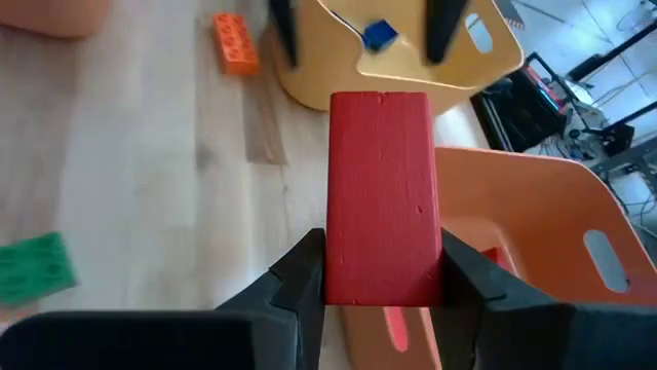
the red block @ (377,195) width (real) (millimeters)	29
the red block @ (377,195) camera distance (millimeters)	89
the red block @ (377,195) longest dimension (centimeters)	5.9
